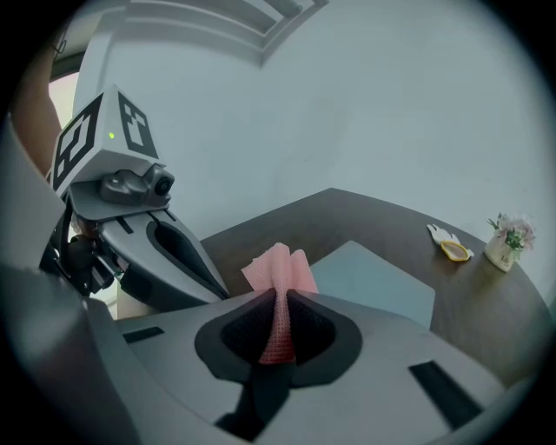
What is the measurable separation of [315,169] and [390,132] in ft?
1.365

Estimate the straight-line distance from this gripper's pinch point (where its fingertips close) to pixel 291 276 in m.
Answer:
0.023

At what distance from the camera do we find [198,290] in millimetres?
80

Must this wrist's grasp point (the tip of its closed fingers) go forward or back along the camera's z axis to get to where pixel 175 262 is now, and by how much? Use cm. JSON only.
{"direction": "back", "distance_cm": 2.7}

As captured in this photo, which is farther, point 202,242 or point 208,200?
point 208,200

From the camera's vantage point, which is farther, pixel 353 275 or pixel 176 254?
pixel 353 275

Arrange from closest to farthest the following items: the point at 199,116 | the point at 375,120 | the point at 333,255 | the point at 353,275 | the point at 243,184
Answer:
the point at 353,275 < the point at 333,255 < the point at 375,120 < the point at 199,116 < the point at 243,184

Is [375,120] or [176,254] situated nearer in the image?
[176,254]

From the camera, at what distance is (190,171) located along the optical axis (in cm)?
61.9

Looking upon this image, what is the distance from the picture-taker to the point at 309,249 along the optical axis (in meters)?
0.215

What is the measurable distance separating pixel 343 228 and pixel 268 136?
82.3cm

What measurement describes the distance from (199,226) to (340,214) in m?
0.784

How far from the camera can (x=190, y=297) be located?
0.072m

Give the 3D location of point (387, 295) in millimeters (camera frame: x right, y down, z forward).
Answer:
(122, 82, 115)

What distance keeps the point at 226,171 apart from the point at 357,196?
0.729 meters

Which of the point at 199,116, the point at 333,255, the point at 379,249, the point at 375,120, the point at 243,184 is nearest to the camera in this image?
the point at 333,255

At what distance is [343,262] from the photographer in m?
0.167

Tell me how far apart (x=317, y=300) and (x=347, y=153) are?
0.693 metres

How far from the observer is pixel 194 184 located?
655 millimetres

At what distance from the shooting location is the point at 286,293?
0.336 ft

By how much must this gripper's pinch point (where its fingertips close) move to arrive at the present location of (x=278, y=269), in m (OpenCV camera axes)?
(0.005, -0.009, 0.013)

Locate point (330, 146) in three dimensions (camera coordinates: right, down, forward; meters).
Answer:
(0.261, -0.398, 0.600)

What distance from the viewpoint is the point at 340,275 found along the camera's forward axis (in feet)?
0.490

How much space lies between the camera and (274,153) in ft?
2.734

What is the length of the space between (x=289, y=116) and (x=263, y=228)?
30.63 inches

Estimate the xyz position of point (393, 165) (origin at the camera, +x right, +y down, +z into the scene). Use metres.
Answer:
(0.500, -0.254, 0.444)

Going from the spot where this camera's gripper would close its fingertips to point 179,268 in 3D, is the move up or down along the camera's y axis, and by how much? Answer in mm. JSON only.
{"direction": "up", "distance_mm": 21}
